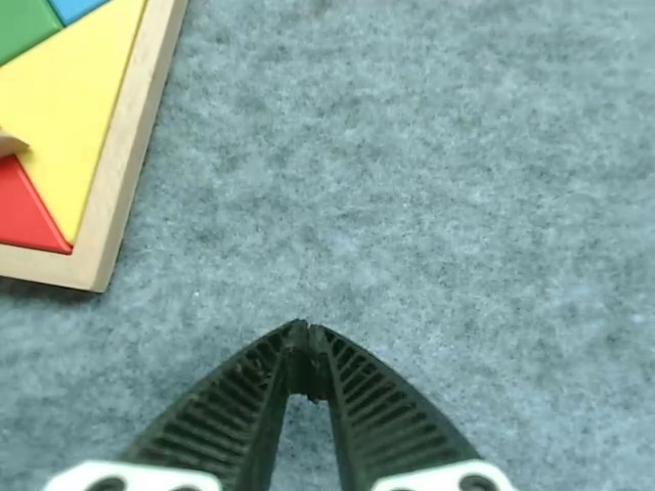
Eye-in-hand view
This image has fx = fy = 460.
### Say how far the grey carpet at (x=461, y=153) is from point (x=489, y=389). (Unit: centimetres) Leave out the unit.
7.4

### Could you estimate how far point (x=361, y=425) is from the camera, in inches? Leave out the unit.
3.5

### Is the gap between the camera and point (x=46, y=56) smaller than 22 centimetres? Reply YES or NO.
YES

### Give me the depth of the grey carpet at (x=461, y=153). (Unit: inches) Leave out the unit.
6.0

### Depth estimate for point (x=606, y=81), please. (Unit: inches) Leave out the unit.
6.1

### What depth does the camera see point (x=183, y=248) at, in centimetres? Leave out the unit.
14.8

